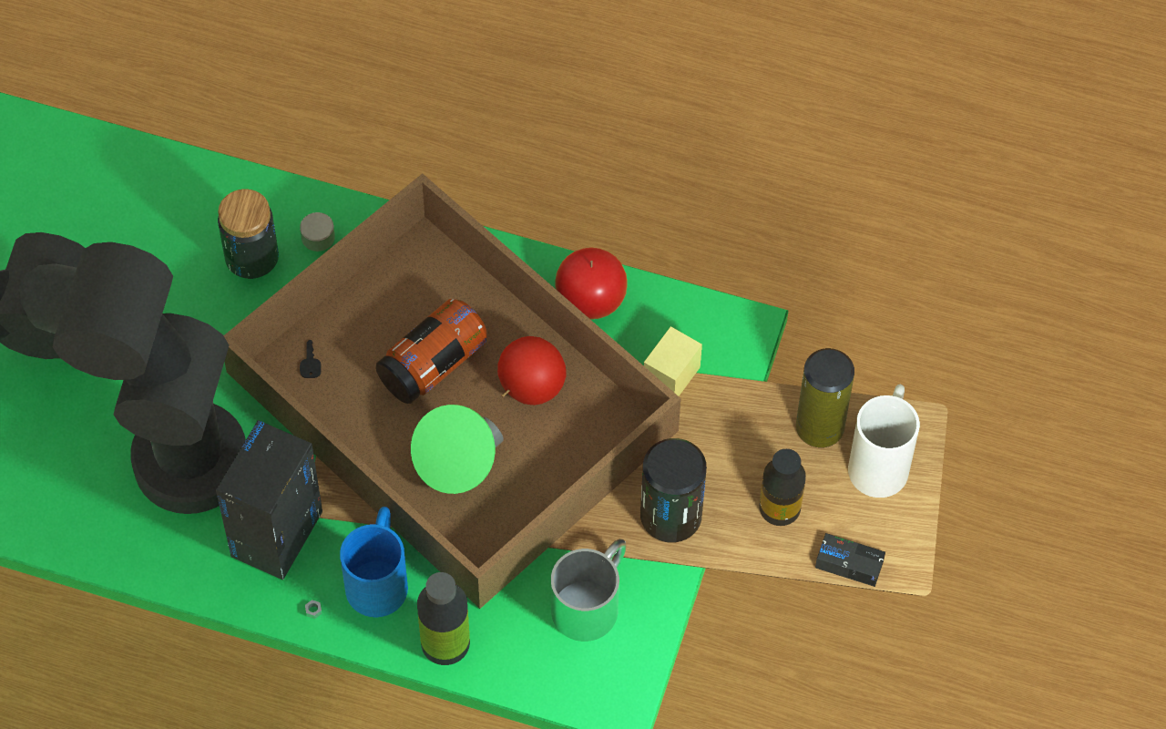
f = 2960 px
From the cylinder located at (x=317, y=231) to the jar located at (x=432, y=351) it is 0.7 feet.
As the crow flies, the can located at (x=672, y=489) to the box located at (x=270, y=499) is 1.4 feet.
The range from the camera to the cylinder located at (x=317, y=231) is 10.9 feet.
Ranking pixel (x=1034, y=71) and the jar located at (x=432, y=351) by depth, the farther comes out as pixel (x=1034, y=71).
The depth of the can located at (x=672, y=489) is 10.0 feet.
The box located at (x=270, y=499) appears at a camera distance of 9.8 feet.
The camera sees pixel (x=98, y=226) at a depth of 11.0 feet.
